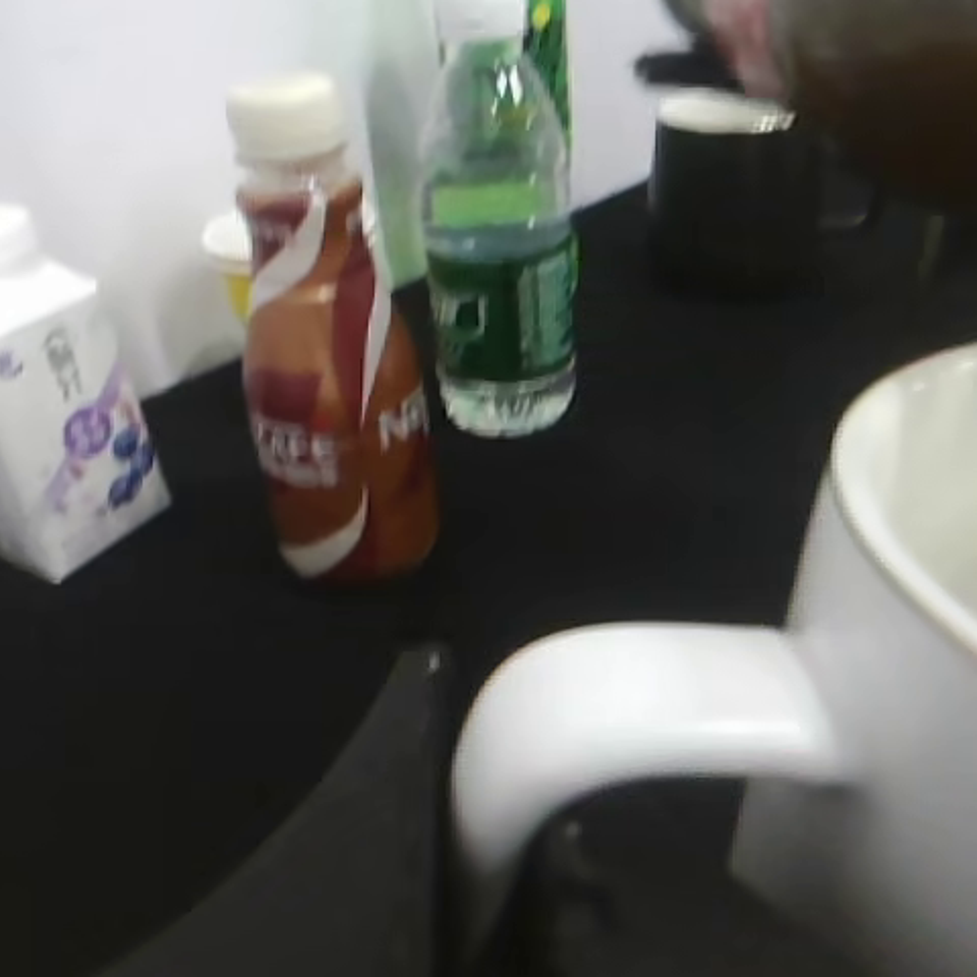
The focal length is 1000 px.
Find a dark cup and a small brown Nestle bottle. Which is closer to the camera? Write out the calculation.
Dark cup: pixel (727, 194), depth: about 49.6 cm
Small brown Nestle bottle: pixel (326, 387), depth: about 29.4 cm
Compare the depths: 29.4 < 49.6
Answer: small brown Nestle bottle
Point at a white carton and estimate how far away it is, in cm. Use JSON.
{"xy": [25, 397], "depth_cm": 32.8}
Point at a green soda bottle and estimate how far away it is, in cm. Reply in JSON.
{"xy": [499, 265], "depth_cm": 37.5}
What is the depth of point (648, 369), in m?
0.445
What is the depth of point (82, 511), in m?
0.352
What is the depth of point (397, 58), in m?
0.530
